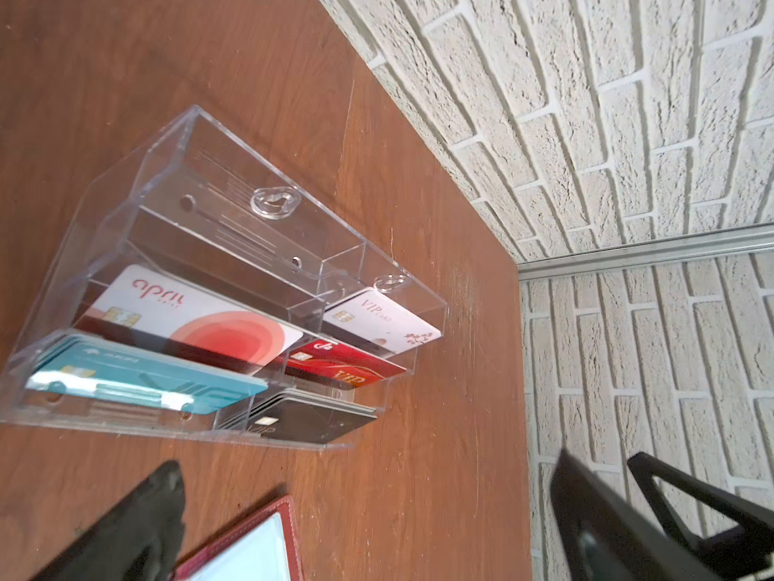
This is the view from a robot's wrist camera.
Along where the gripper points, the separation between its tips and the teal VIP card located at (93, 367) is 53 mm.
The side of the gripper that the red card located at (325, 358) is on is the left.
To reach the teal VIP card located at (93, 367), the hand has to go left.
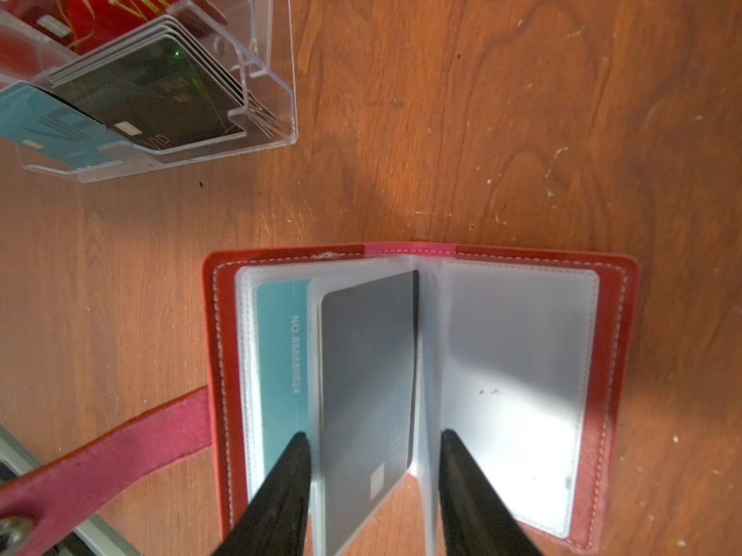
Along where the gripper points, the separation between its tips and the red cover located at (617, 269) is 30 mm.
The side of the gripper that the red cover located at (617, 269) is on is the right.
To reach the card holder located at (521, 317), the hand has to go right.
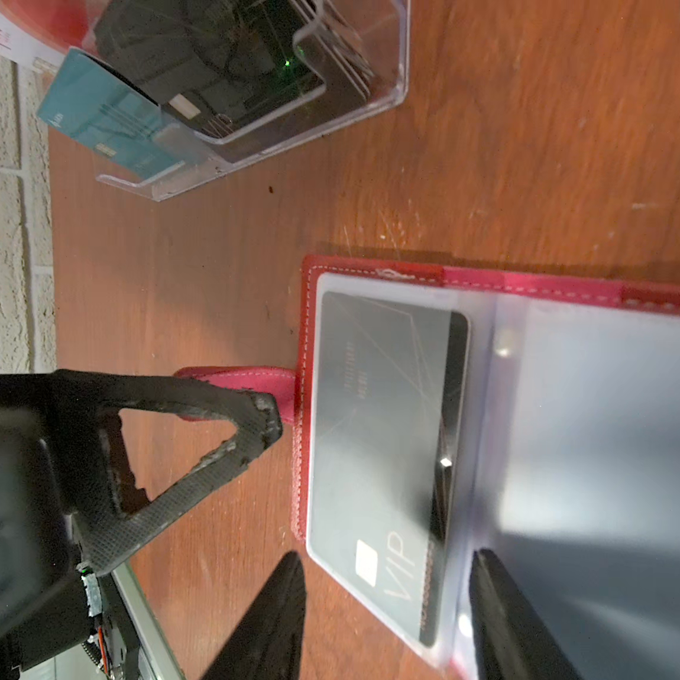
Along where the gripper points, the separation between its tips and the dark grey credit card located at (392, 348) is 36 mm.
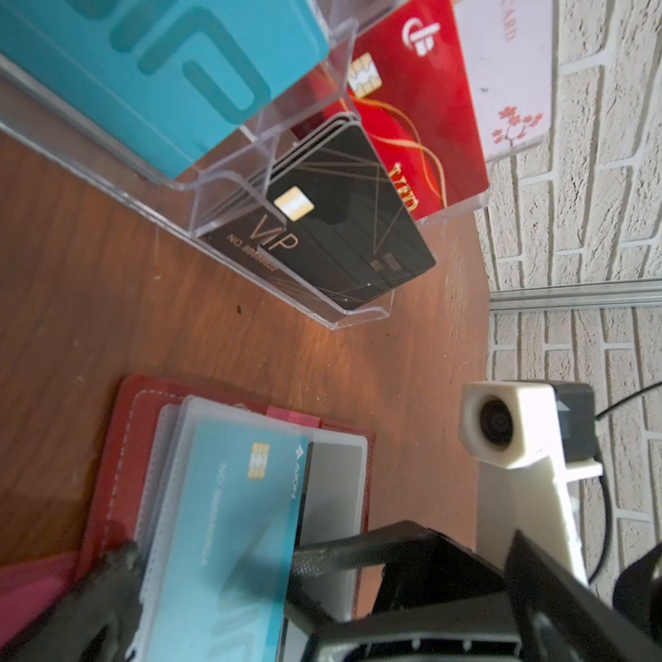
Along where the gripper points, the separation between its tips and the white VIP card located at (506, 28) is 91 mm.
